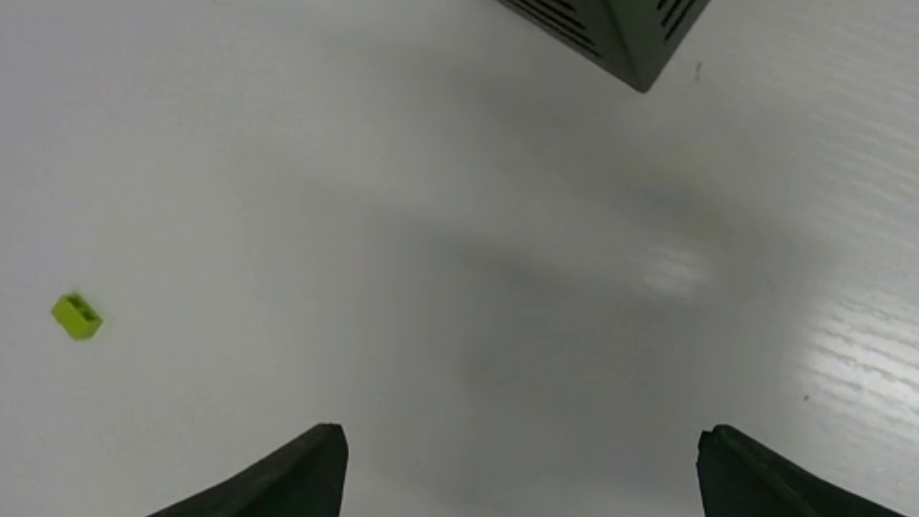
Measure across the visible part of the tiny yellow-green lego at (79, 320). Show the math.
Physical size ≈ 1.9 cm
Endpoints: (59, 300), (94, 335)
Size in pixels = √((94 - 59)² + (335 - 300)²) = 49 px
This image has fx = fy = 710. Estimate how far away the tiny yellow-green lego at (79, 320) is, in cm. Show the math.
Distance from the camera = focal length × physical size / size in pixels = 710 × 1.9 / 49 = 27.5 cm
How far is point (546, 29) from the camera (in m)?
0.211
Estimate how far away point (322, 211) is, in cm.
24.7
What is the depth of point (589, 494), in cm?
23.3
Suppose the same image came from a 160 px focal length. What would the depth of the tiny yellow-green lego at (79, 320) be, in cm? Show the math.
Distance from the camera = focal length × physical size / size in pixels = 160 × 1.9 / 49 = 6.2 cm
